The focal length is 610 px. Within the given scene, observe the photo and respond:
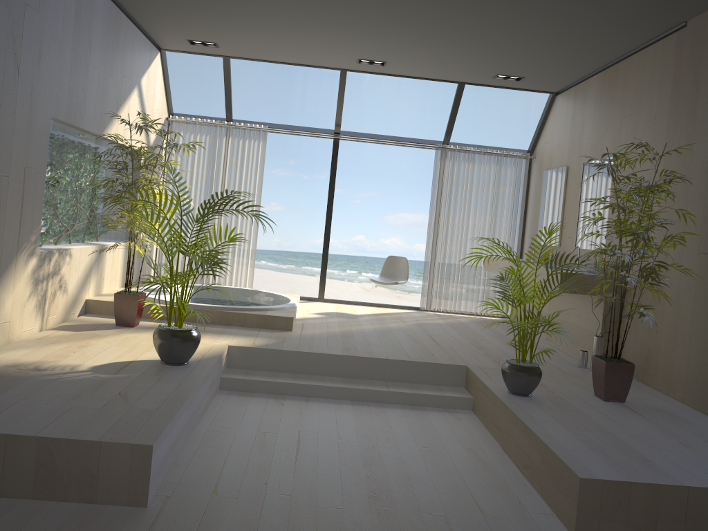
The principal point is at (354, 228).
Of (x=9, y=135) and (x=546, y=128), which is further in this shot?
(x=546, y=128)

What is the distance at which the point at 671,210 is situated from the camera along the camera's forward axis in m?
4.55

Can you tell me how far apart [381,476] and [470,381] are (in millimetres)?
1640

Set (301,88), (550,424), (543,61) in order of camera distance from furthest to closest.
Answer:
(301,88)
(543,61)
(550,424)

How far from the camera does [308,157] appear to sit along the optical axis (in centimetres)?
1781

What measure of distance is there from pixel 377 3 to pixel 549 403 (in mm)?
3211

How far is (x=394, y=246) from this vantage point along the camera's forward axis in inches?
706

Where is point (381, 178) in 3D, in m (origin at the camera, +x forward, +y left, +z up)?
(17.94, -0.80, 1.49)

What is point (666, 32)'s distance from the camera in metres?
4.83

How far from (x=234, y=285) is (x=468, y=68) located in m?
3.75

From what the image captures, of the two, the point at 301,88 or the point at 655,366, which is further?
the point at 301,88

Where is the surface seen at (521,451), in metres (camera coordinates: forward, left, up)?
(3.39, -0.93, -1.23)

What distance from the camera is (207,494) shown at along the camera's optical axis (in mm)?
2733

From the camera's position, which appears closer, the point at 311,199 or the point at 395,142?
the point at 395,142

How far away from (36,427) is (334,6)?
3.76 m

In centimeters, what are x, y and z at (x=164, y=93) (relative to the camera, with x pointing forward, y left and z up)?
(720, 223, 159)

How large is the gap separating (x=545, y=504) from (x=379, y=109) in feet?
51.6

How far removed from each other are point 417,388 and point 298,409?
0.98 meters

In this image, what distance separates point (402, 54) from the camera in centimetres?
616

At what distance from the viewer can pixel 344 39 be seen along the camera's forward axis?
5863 mm

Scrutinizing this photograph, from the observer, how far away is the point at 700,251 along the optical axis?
4.16 meters

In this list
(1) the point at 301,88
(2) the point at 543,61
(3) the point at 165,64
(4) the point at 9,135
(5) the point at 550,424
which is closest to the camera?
(5) the point at 550,424

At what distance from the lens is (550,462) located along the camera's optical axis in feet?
9.79
